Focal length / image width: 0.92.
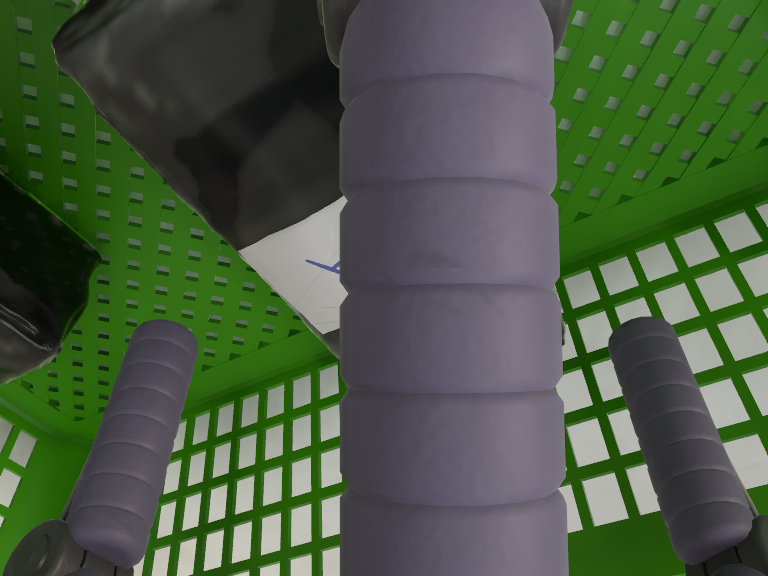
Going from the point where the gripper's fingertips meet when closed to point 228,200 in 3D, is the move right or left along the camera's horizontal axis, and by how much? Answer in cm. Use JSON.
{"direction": "left", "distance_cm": 3.3}

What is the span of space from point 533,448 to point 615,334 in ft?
0.38

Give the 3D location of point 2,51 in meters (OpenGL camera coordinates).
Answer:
(-0.085, 0.053, -0.158)

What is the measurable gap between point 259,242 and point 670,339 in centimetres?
8.3

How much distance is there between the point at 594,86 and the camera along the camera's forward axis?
0.17 meters

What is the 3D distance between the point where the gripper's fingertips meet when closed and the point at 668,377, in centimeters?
5.7

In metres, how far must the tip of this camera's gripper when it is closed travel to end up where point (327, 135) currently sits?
0.02

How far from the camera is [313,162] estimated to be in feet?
0.41

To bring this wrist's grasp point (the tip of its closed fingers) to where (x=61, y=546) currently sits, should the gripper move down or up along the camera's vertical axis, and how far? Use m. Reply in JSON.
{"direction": "down", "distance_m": 0.051}

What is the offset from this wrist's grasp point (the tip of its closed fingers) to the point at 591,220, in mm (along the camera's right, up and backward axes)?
(52, 7, -62)

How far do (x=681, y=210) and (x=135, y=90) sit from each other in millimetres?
142

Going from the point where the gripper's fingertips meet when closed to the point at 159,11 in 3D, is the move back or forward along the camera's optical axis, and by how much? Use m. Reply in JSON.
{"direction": "back", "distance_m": 0.024}

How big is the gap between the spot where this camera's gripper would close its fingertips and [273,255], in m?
0.03

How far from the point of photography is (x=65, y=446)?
0.860 ft

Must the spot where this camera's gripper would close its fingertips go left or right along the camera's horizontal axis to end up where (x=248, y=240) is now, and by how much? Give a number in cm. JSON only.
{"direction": "left", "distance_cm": 3.0}

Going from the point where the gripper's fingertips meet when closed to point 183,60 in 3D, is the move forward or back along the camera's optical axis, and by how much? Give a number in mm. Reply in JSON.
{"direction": "back", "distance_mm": 19}

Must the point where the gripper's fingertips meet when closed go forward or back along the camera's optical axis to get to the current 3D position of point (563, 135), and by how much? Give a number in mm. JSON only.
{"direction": "forward", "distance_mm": 44}

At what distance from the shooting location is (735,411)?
259 millimetres

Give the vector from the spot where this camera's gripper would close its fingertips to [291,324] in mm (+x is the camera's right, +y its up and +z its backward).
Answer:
(-33, -22, -91)

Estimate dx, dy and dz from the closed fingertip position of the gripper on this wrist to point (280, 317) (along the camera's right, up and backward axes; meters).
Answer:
(-0.036, -0.020, -0.088)
